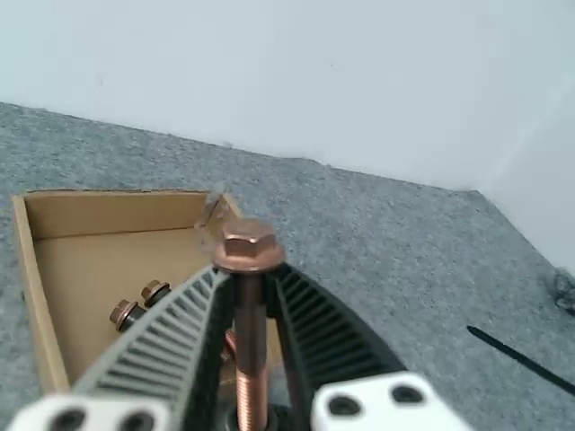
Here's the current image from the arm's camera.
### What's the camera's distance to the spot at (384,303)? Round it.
Roughly 43 centimeters.

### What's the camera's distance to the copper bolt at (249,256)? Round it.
Roughly 12 centimeters.

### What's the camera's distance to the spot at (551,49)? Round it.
Roughly 63 centimeters.

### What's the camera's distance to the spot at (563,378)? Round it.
Roughly 46 centimeters.

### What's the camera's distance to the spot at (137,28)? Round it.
Roughly 42 centimeters.

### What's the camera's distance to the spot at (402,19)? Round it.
Roughly 51 centimeters.

